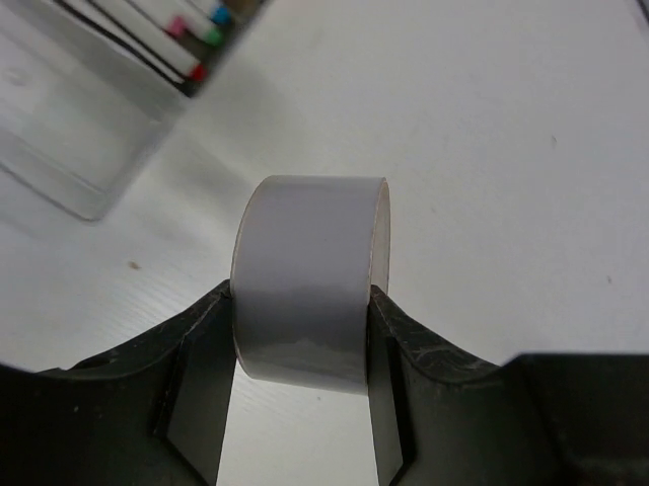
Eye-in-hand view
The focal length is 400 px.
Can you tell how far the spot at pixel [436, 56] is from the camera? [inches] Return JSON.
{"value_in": 13.2}

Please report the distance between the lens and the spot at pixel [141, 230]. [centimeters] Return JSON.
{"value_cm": 26.4}

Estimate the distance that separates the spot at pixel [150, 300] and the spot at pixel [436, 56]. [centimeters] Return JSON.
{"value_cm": 30.0}

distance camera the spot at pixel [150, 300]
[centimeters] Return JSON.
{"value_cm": 27.4}

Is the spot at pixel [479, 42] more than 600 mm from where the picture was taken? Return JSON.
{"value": false}

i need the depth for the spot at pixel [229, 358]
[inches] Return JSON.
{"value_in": 4.8}

